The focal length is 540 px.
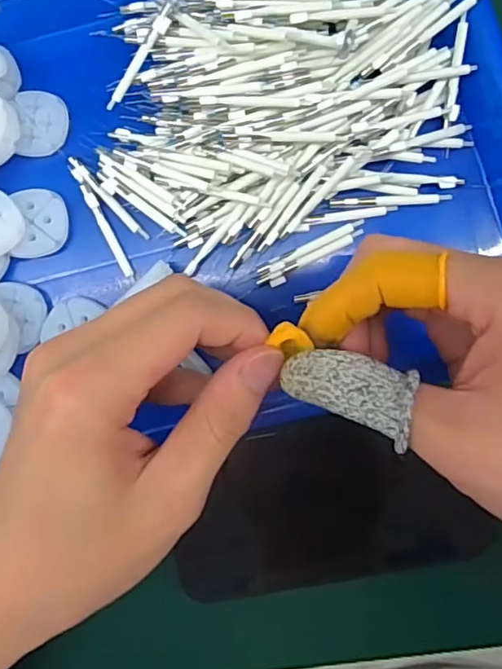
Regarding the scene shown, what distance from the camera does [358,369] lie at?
18.9 cm

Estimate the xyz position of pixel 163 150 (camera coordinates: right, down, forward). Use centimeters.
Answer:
(-4.2, -9.0, 25.0)

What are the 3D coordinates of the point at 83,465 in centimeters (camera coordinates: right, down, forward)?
(-5.0, 3.7, 17.2)

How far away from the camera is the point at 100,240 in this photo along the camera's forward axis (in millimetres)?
275

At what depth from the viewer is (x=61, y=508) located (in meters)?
0.175

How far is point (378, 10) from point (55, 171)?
0.182 metres

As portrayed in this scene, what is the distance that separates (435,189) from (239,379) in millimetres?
152

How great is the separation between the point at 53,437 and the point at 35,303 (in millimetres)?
128

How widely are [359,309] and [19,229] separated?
174 mm

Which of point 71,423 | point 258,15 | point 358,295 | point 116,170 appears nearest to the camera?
point 71,423

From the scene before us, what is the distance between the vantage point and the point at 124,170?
0.260m

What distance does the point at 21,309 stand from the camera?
0.274 metres

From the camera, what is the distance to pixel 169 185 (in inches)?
10.09

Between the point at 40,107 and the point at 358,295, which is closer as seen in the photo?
the point at 358,295

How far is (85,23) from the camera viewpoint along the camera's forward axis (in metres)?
0.263

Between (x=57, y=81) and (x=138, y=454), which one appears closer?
(x=138, y=454)

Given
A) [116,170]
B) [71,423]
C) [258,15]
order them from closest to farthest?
1. [71,423]
2. [258,15]
3. [116,170]

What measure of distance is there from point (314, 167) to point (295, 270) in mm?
53

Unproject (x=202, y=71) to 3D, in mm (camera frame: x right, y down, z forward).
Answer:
(-23, -125, 237)

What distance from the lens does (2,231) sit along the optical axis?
0.257m

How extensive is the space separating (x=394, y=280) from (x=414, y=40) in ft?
0.484

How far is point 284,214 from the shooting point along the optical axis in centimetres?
26.3

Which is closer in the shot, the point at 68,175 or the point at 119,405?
the point at 119,405
